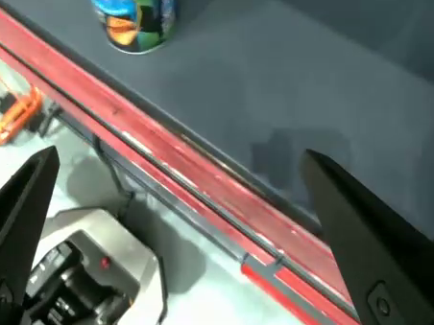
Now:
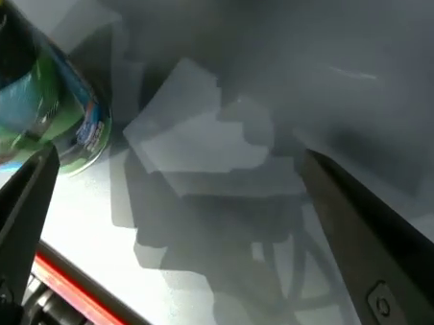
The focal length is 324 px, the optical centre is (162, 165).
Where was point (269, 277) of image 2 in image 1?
[277, 109]
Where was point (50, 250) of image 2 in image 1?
[120, 91]
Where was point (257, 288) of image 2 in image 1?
[268, 116]
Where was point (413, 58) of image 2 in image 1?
out of view
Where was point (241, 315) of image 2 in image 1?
[256, 134]
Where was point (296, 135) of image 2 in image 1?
[299, 17]
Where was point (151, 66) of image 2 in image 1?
out of view
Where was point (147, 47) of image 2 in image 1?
out of view
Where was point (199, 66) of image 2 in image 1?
out of view
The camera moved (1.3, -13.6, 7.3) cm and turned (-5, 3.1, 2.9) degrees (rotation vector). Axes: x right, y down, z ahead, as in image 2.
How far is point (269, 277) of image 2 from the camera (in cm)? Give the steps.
In image 1: (277, 109)
Lens distortion: small
With the camera's turn undone = (277, 109) rotated by (5, -3.1, -2.9) degrees = (256, 75)
Shift in y = 75 − 277 = -202 px
Pixels from centre = 75 − 165 = -90 px
Depth = (focal length × move down − pixels from centre × move ahead) ÷ shift = (324 × (-13.6) − (-90) × 7.3) ÷ (-202) = (-4406.4 − (-657)) ÷ (-202) = -3749.4 ÷ (-202) = 18.6 cm
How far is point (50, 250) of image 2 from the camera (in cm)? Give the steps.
In image 1: (120, 91)
Lens distortion: small
With the camera's turn undone = (120, 91) rotated by (5, -3.1, -2.9) degrees = (96, 63)
Shift in y = 63 − 250 = -187 px
Pixels from centre = 63 − 165 = -102 px
Depth = (focal length × move down − pixels from centre × move ahead) ÷ shift = (324 × (-13.6) − (-102) × 7.3) ÷ (-187) = (-4406.4 − (-744.6)) ÷ (-187) = -3661.8 ÷ (-187) = 19.6 cm
